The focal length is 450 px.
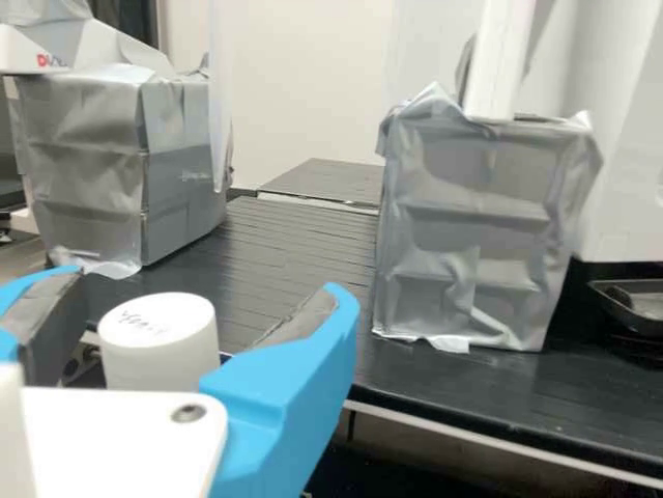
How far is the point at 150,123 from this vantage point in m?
0.261

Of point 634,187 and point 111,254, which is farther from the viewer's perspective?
point 111,254

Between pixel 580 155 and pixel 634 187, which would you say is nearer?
pixel 580 155

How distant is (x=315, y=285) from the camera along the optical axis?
0.284 meters

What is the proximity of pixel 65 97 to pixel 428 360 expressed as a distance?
24.7 cm

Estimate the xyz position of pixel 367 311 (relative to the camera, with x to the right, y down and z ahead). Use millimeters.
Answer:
(18, 36, 256)

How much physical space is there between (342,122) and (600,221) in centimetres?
79.9

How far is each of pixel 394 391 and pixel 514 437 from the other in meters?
0.049

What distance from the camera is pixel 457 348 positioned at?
0.227 m

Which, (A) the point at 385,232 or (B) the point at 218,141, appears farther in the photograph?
(B) the point at 218,141

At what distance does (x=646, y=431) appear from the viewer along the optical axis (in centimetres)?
18.1

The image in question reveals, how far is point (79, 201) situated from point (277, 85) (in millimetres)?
784

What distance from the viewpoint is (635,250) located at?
0.797ft

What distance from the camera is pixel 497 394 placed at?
0.196m

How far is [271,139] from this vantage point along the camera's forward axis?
1.036 metres

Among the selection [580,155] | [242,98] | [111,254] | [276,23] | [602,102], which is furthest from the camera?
[242,98]

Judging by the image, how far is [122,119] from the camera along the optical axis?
0.255m

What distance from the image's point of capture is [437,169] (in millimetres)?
204

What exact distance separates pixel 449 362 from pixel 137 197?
0.653 feet

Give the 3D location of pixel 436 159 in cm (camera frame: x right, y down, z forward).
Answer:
(4.5, -4.0, 20.3)

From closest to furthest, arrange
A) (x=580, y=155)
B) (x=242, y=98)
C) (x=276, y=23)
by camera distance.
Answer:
(x=580, y=155) → (x=276, y=23) → (x=242, y=98)

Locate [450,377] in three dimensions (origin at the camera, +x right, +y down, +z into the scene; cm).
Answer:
(5.2, 5.8, 20.5)

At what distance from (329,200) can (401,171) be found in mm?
293
